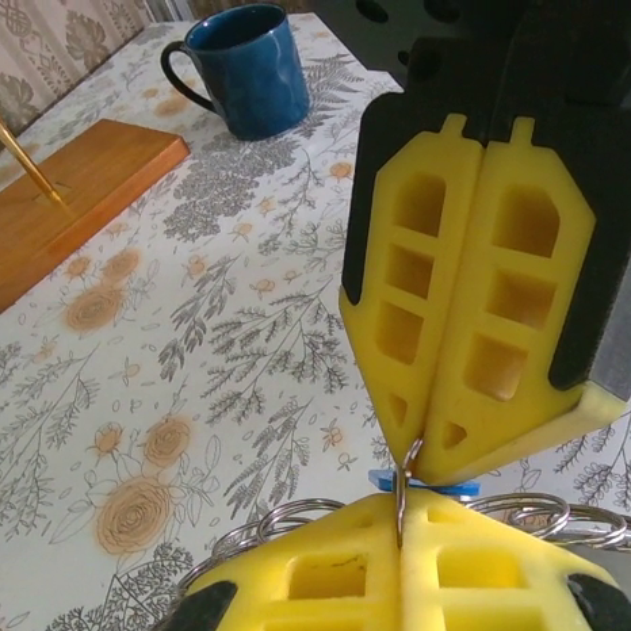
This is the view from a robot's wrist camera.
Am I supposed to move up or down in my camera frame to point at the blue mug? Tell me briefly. Needs to go up.
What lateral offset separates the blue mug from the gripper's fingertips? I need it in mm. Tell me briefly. Maybe 121 mm to the left.
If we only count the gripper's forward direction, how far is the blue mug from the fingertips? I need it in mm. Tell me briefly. 394 mm forward.
